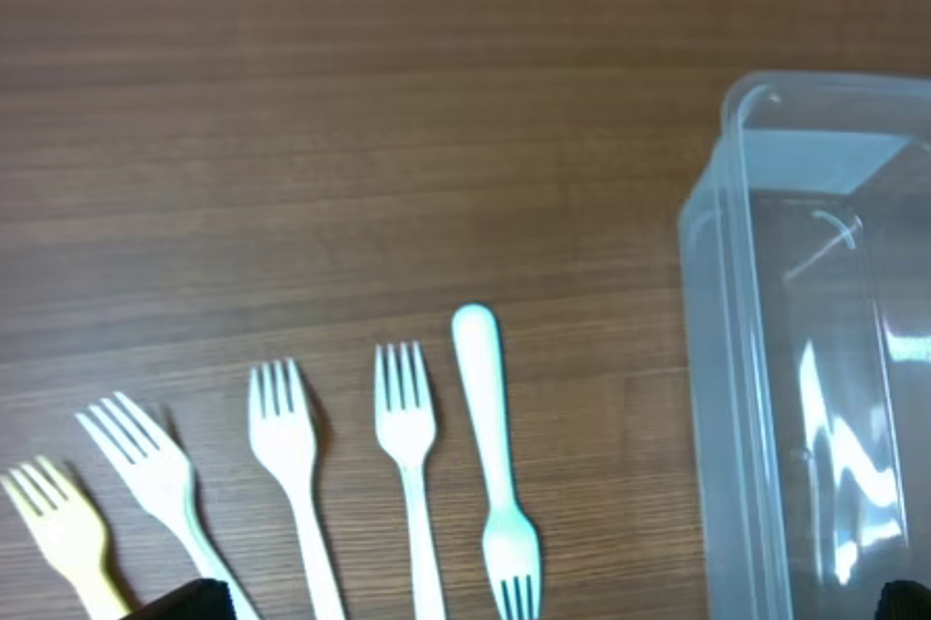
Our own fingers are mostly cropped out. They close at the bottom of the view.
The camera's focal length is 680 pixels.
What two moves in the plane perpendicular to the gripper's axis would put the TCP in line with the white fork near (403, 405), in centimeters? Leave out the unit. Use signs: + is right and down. (-7.6, 8.6)
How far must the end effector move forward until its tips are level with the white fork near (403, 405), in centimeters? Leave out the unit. 21.9
